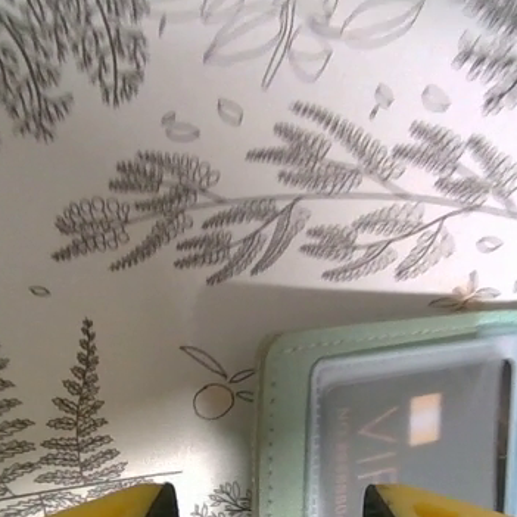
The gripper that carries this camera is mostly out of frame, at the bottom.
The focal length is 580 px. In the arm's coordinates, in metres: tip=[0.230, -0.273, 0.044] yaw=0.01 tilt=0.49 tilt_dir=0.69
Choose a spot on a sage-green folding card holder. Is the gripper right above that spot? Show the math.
Sage-green folding card holder: pixel (289, 358)
Going straight down, the gripper lands at: (218, 443)
Gap right in the picture: about 0.012 m
Gap up in the picture: about 0.019 m
Picture right, in the arm's axes = (cos(yaw), sin(yaw)) = (cos(0.01), sin(0.01)) = (1.000, 0.010)
Picture up, in the arm's axes = (-sin(yaw), cos(yaw)) = (-0.010, 1.000)
Move = gap right * picture right + gap up * picture up = 0.012 * (1.000, 0.010) + 0.019 * (-0.010, 1.000) = (0.012, 0.019) m
Goal = tip + move = (0.230, -0.273) + (0.012, 0.019) = (0.242, -0.254) m
Length of the move = sqrt(0.012^2 + 0.019^2) = 0.022 m
Lined up (within 0.02 m)? 0.022 >= 0.02, so no
